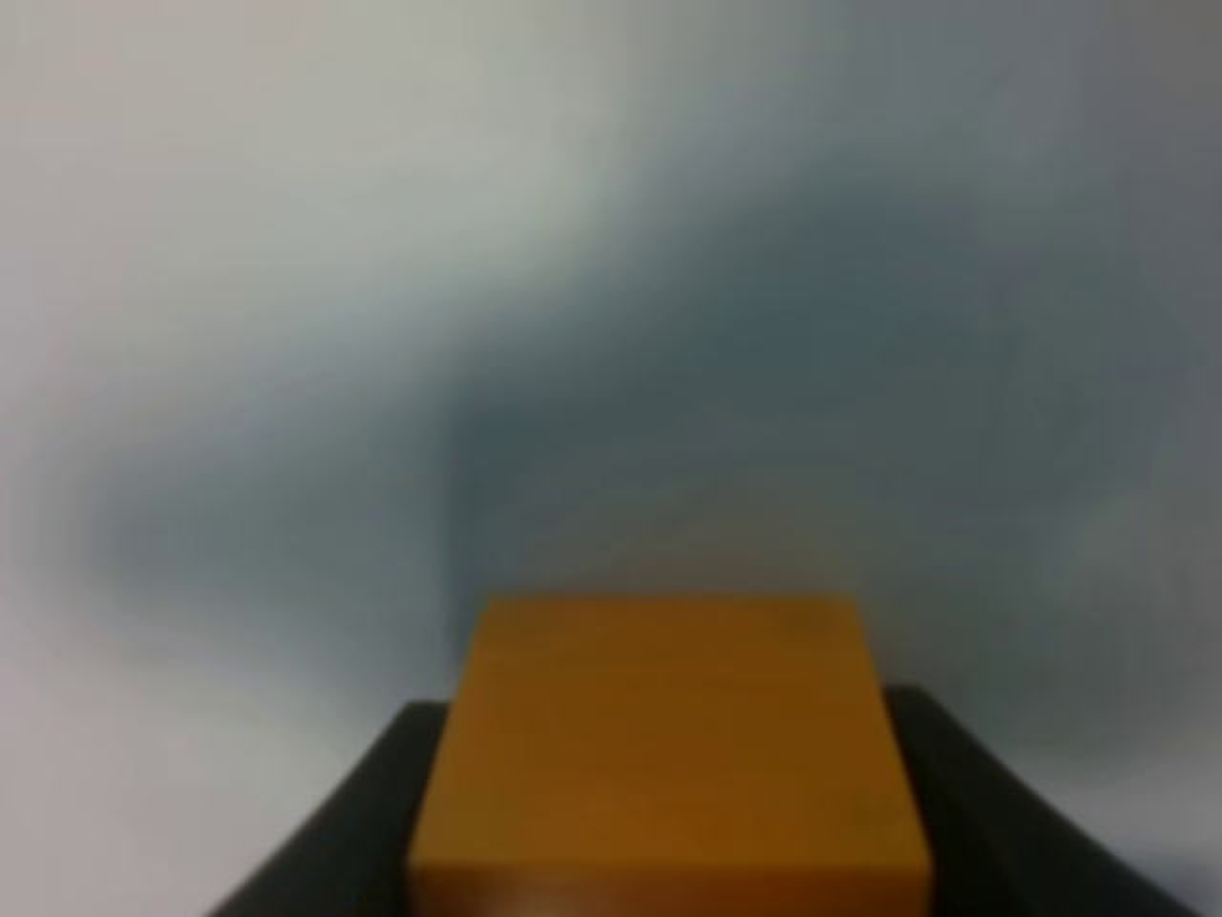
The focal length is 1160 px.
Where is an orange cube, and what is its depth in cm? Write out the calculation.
Location: (652, 755)
Edge pixels: (438, 757), (898, 757)
Apparent size = 898 - 438 = 460 px
True size ≈ 4.4 cm
Distance = focal length × true size / apparent size = 1160 × 4.4 / 460 = 11.1 cm
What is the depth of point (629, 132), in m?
0.11
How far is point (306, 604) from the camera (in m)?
0.13
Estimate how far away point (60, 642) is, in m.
0.14
